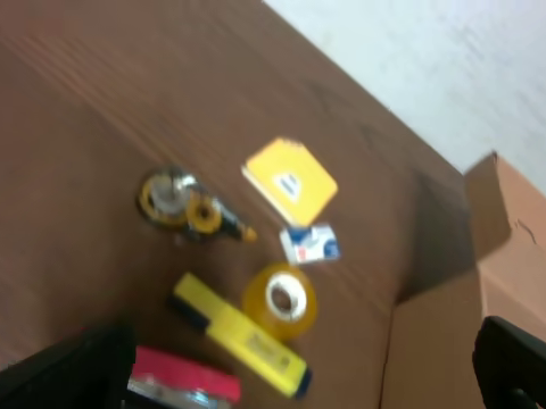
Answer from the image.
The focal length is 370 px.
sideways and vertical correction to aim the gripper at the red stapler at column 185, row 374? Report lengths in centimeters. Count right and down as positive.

[-6.8, +11.2]

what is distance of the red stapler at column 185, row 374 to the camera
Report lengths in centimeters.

21.6

